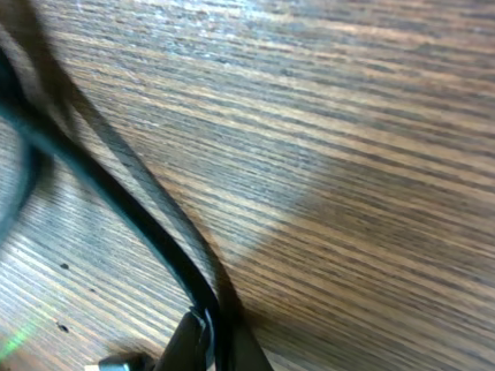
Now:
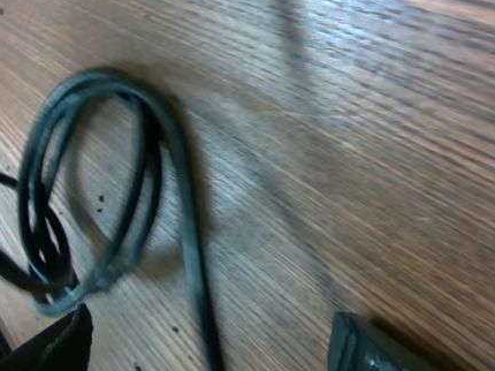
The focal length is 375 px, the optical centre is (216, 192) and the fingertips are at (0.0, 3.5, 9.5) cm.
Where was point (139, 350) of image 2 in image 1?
[53, 307]
